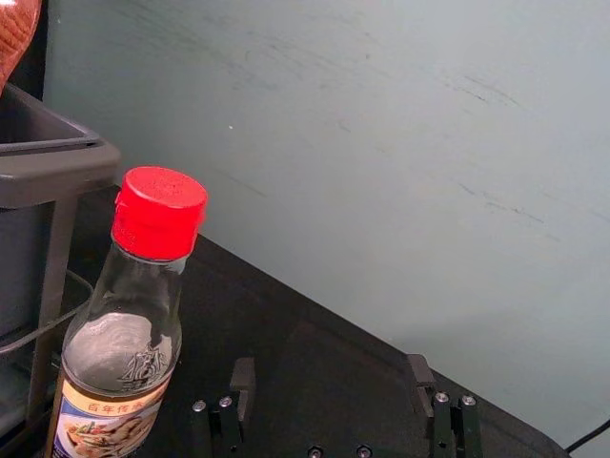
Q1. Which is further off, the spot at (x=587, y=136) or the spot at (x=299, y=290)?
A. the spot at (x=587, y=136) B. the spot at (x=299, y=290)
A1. B. the spot at (x=299, y=290)

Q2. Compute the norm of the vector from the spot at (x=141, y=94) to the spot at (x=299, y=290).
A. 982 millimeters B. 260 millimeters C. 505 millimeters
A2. C. 505 millimeters

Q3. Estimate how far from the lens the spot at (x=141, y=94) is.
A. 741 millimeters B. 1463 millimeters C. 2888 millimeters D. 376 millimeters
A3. A. 741 millimeters

